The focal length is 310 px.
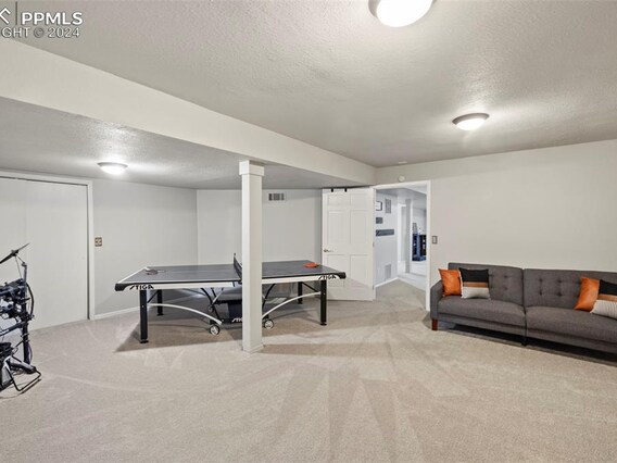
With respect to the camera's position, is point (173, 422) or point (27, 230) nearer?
point (173, 422)

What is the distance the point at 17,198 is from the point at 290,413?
4.32 meters

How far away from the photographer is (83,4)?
131 cm

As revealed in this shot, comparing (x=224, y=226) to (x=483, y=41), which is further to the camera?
(x=224, y=226)

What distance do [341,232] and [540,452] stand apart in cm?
407

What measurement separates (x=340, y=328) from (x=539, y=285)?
8.27 ft

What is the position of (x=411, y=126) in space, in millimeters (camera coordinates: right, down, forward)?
(1041, -1073, 3196)

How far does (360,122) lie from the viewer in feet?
9.98

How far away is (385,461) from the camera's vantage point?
1.80 meters

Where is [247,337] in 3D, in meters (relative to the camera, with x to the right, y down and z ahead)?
(-0.67, 1.15, 3.30)

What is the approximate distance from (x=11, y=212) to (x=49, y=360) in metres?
2.05

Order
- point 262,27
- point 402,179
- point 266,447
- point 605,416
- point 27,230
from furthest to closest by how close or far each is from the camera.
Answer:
point 402,179 → point 27,230 → point 605,416 → point 266,447 → point 262,27

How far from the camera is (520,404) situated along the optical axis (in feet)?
7.89

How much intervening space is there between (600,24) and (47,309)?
599 cm

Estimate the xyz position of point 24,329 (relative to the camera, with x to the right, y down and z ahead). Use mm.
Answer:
(-2727, 942, 2819)

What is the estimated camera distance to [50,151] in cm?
281

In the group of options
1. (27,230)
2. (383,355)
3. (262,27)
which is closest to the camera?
(262,27)

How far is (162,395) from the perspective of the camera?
2448mm

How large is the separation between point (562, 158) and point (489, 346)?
2576mm

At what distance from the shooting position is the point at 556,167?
4.11m

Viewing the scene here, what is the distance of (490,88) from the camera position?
2.32 meters

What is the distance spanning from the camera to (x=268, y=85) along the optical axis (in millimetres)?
2170

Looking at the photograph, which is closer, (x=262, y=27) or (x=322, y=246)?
(x=262, y=27)
